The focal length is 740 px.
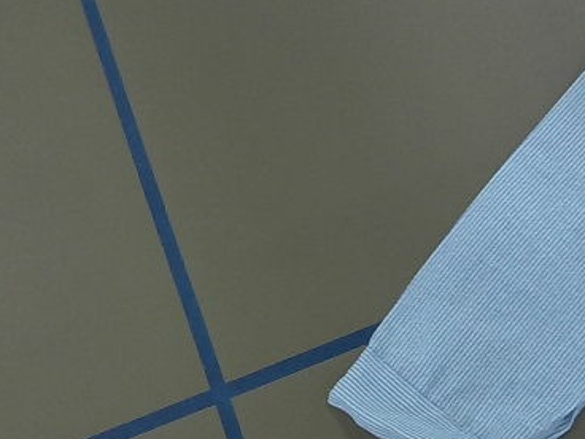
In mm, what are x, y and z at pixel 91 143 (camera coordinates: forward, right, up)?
(525, -137, 51)

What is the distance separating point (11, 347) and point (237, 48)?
0.252 m

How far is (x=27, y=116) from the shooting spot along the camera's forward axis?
0.537 m

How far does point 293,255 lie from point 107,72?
0.189 meters

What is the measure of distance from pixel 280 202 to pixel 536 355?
191mm

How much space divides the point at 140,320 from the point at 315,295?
11.5cm

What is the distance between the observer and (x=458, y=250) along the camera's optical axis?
466 mm

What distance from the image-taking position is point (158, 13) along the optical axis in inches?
21.50

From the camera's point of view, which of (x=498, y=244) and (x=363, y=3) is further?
(x=363, y=3)

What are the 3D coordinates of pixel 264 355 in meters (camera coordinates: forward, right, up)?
(0.468, -0.018, -0.086)

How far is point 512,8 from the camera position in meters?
0.510

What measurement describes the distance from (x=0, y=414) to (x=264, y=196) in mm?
219

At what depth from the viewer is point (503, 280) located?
0.457 meters

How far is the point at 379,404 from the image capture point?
443mm

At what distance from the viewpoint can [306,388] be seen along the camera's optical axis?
45.8cm

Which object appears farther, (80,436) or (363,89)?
(363,89)

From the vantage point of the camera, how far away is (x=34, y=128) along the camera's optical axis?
53.4 cm

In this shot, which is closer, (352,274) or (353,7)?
(352,274)

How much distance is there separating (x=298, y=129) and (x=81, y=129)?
0.150 metres

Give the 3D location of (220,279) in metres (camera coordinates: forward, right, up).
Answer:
(0.485, -0.047, -0.039)

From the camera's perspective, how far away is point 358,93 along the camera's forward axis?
20.00 inches
